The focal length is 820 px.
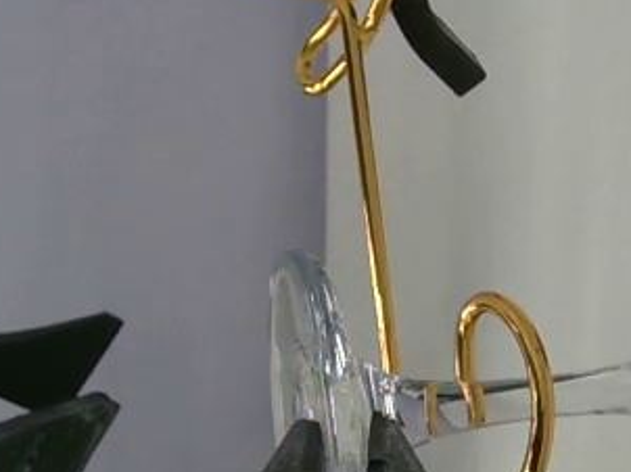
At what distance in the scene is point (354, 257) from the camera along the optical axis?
807 millimetres

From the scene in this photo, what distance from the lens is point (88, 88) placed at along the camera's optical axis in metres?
0.831

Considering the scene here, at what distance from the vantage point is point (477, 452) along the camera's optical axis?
605mm

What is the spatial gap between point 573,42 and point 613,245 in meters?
0.132

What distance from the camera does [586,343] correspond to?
1.631 feet

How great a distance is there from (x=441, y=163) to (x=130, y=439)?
44.7 cm

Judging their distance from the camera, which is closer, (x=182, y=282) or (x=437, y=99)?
(x=437, y=99)

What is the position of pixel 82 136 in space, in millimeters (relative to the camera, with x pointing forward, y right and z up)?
(830, -226, 95)

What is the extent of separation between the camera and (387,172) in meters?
0.743

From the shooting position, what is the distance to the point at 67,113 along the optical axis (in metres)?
0.824

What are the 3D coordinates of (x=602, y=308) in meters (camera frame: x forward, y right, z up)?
(0.485, 0.174, -0.043)

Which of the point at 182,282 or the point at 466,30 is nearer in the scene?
the point at 466,30

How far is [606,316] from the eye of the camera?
48.0 centimetres

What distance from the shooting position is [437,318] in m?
0.660

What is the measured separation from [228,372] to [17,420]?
1.690 feet

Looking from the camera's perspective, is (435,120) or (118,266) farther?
(118,266)

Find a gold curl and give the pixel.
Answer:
[542,412]

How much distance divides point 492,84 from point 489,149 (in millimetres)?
46
